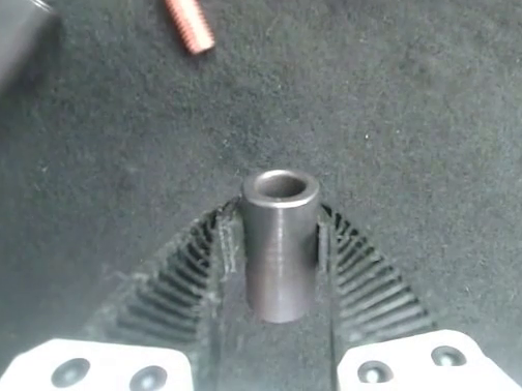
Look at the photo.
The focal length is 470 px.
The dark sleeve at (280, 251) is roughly 2 centimeters across.
